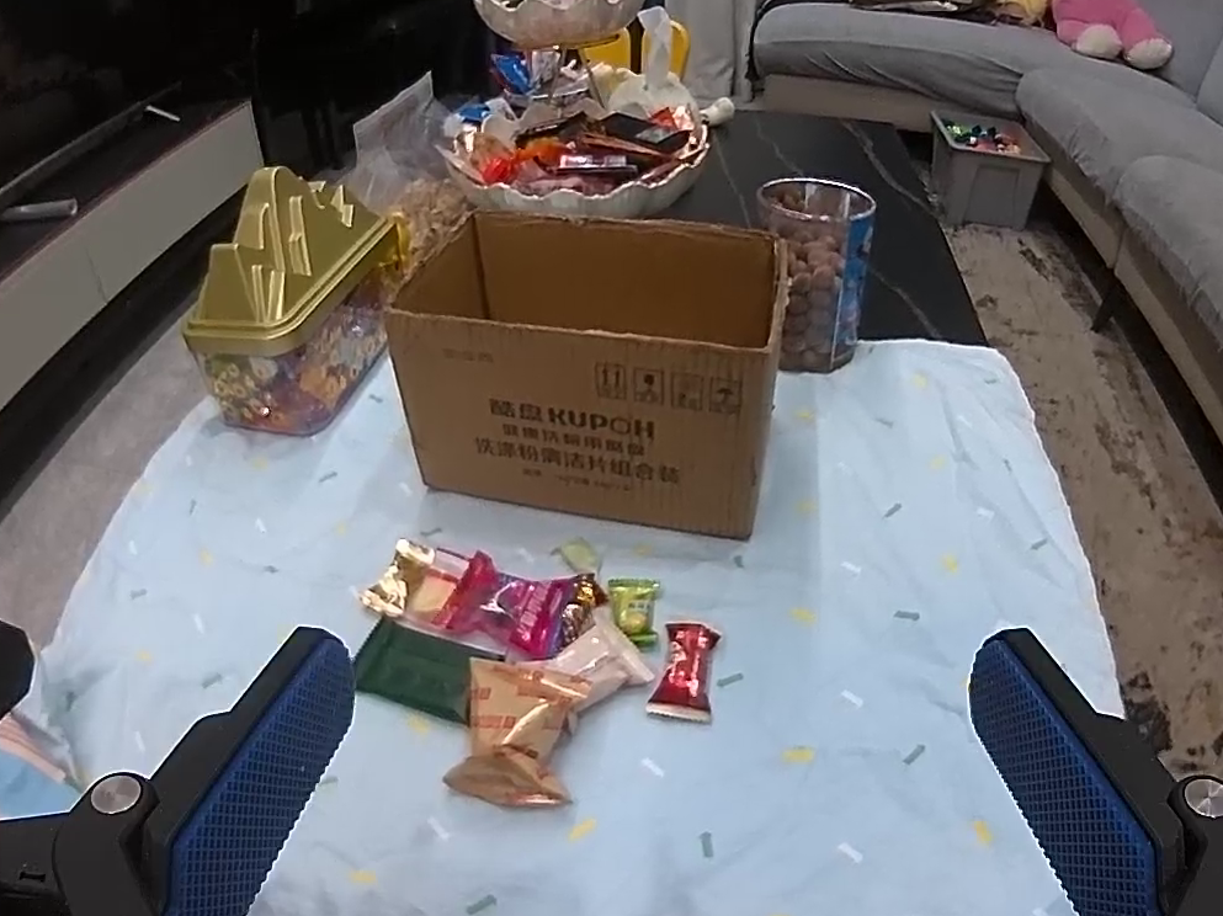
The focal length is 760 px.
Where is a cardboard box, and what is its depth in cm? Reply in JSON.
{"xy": [593, 368], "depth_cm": 42.0}
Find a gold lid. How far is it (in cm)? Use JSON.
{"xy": [306, 246], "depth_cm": 55.3}
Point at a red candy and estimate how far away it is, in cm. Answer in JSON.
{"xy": [682, 697], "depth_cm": 38.7}
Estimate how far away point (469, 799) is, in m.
0.346
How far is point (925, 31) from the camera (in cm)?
184.2
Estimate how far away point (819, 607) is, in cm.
44.4
